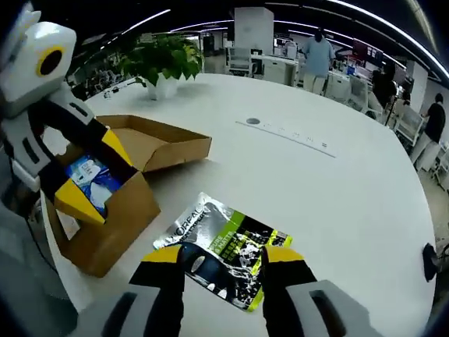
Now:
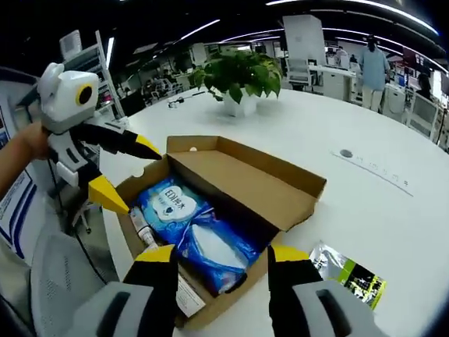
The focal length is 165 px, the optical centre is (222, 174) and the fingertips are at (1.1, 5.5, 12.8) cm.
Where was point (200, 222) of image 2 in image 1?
[97, 180]
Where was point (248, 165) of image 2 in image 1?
[149, 136]
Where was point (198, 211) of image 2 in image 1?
[98, 172]
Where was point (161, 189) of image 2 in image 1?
[80, 164]
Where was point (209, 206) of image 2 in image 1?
[106, 168]
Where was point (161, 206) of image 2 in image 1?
[77, 176]
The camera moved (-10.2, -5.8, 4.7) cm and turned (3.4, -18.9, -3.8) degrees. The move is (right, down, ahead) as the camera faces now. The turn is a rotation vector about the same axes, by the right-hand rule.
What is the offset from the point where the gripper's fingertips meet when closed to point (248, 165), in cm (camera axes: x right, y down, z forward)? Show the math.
Match in image 1: (149, 136)
Lens distortion: too large to triangulate
Estimated depth: about 36.6 cm
Right of the camera = (x - centre x) * depth / focal length = (248 - 222) * 36.6 / 165 = 5.8 cm
Down from the camera = (y - centre y) * depth / focal length = (165 - 174) * 36.6 / 165 = -2.0 cm
Offset = (right, down, depth) - fingertips = (5.8, -2.0, 36.6) - (1.1, 5.5, 12.8) = (4.7, -7.5, 23.8) cm
Between the fingers? no
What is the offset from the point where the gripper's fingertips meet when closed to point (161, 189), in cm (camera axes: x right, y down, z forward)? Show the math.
Match in image 1: (80, 164)
Lens distortion: too large to triangulate
Estimated depth: about 34.9 cm
Right of the camera: about -13.5 cm
Down from the camera: about 3.2 cm
Offset = (right, down, depth) - fingertips = (-13.5, 3.2, 34.9) - (1.1, 5.5, 12.8) = (-14.6, -2.3, 22.1) cm
Between the fingers? no
